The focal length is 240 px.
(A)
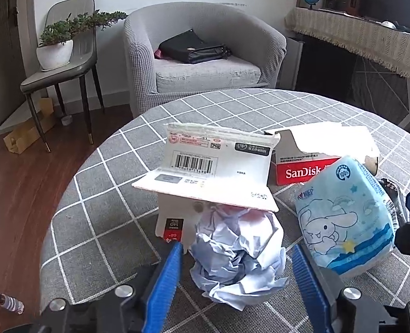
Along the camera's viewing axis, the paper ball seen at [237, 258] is eleven centimetres out.
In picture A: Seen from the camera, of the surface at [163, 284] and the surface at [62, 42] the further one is the surface at [62, 42].
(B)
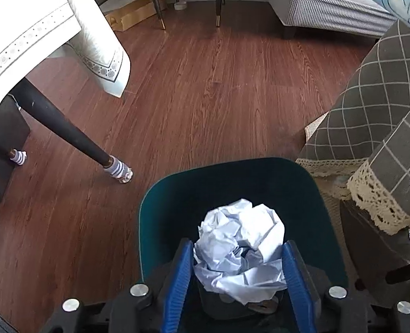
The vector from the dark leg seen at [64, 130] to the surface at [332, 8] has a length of one hundred three centimetres.
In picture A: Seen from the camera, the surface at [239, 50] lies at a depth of one hundred thirteen centimetres.
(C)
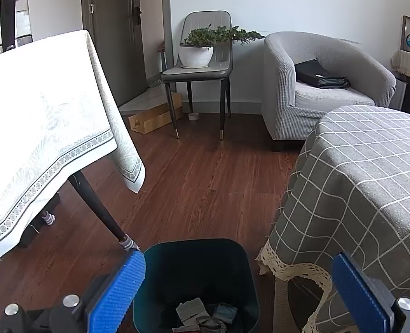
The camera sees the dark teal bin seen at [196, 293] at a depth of fifty-nine centimetres.
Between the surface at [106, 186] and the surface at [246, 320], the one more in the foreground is the surface at [246, 320].
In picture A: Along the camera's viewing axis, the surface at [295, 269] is ten centimetres out.
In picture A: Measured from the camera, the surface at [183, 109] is thirty centimetres away.
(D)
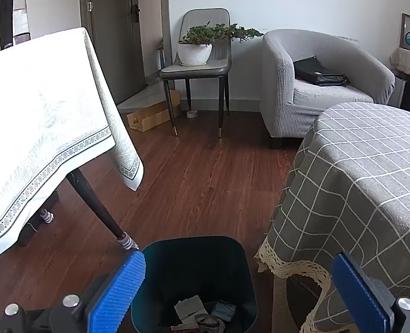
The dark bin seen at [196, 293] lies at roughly fifty-nine centimetres from the camera.
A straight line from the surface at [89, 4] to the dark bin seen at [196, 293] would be two hundred forty centimetres long.
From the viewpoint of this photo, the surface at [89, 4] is one hundred sixty-six centimetres away.
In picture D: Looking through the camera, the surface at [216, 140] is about one hundred forty-six centimetres away.
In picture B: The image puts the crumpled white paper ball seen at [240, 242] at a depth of ten centimetres.
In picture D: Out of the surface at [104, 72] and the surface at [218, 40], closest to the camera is the surface at [218, 40].
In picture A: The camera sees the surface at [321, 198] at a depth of fifteen centimetres.
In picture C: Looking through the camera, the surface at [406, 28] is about one hundred eight centimetres away.
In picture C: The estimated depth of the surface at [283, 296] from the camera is sixty centimetres.
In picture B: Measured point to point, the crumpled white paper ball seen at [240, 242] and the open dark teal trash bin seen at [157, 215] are twenty-three centimetres apart.
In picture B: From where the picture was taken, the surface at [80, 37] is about twenty-eight centimetres away.
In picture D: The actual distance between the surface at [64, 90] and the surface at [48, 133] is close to nine centimetres.
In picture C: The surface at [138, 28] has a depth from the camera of two hundred forty-two centimetres.
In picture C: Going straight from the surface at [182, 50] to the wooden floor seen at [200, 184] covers eighty-six centimetres.
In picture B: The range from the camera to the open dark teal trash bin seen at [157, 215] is thirty-two centimetres.
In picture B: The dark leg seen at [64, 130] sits forty-one centimetres from the camera.
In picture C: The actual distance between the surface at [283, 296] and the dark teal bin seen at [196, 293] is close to twenty-six centimetres.
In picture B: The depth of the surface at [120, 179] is sixty-two centimetres.
